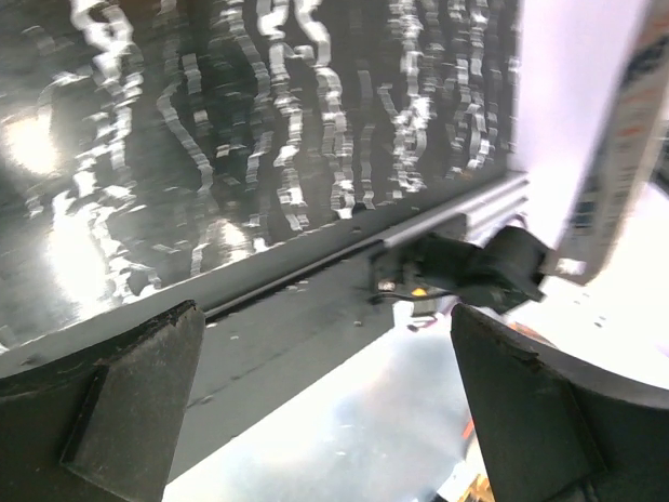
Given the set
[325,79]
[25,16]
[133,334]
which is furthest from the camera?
[325,79]

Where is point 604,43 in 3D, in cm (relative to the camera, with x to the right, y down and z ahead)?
(36.9, -28.3, 57.2)

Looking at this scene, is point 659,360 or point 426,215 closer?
point 659,360

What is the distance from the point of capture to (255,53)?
32.6cm

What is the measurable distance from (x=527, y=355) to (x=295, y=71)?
12.70 inches

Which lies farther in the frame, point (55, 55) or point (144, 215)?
point (144, 215)

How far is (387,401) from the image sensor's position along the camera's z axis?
553 mm

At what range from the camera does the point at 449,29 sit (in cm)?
49.0

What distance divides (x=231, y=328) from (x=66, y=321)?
126mm

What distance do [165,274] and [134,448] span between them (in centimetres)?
23.4

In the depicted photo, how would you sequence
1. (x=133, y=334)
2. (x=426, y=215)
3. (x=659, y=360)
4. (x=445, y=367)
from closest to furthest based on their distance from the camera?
(x=133, y=334), (x=659, y=360), (x=426, y=215), (x=445, y=367)

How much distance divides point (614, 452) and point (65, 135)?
0.969 feet

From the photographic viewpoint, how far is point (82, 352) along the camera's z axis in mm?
93

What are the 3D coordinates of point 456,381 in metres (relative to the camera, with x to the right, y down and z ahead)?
(0.200, 0.214, 0.686)

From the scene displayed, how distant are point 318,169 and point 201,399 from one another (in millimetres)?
227

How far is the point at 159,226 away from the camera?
30.2 centimetres

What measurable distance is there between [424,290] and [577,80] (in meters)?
0.39

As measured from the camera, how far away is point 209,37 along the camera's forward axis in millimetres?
299

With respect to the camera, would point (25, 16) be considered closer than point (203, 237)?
Yes

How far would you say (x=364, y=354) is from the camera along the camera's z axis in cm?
49.7

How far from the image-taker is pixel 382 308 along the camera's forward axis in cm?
50.2

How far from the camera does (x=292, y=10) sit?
341mm

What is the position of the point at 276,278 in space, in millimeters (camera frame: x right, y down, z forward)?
(-56, 26, 402)
